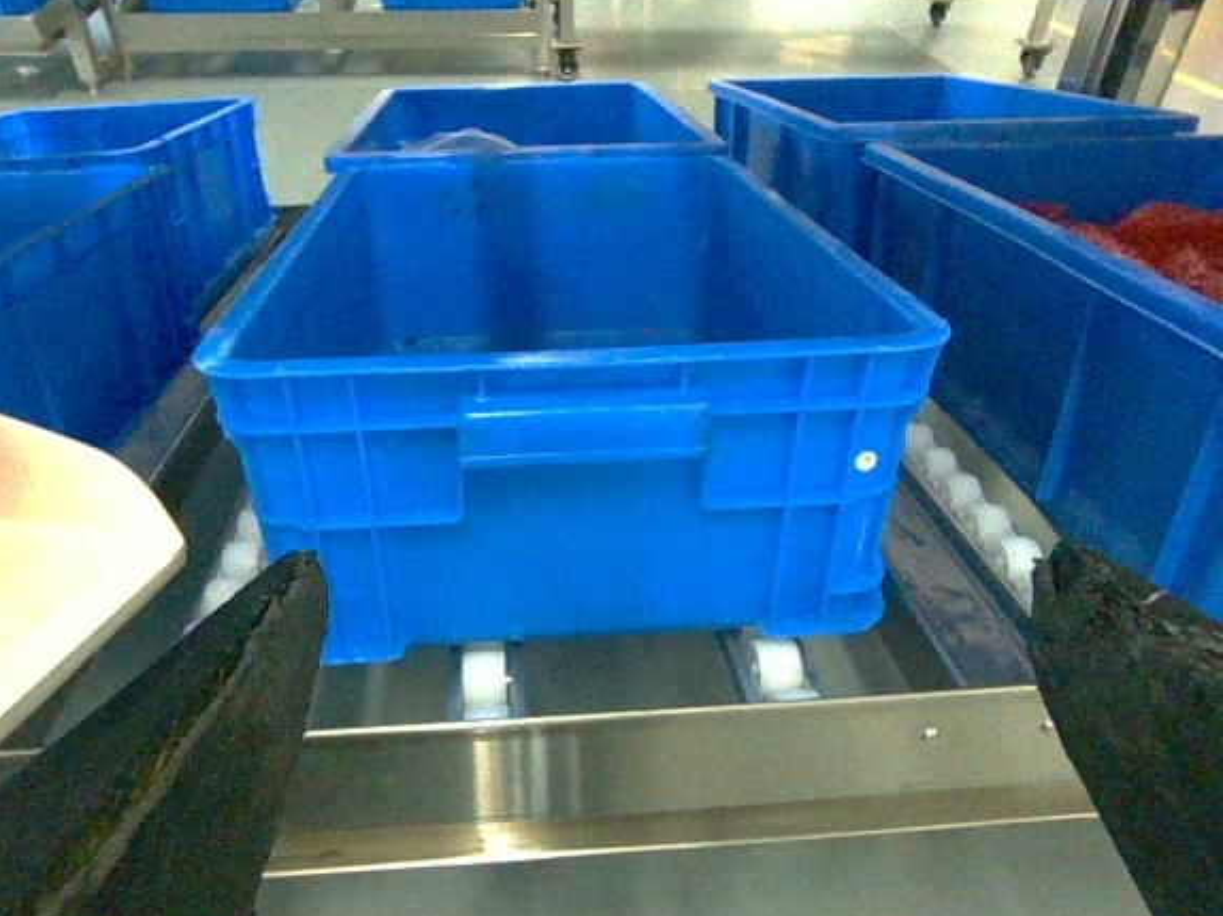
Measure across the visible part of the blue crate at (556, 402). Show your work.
True span ≈ 30.7 cm
Endpoints: (222, 423), (928, 379)
Span in pixels = √((928 - 222)² + (423 - 379)²) = 707 px
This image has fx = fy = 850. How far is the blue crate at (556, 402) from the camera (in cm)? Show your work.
Distance = focal length · true span / span in pixels = 850 · 30.7 / 707 = 36.9 cm
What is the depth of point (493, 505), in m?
0.39
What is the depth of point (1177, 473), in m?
0.44
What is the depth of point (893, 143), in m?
0.80
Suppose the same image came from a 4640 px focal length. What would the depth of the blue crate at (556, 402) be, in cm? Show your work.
Distance = focal length · true span / span in pixels = 4640 · 30.7 / 707 = 201.5 cm
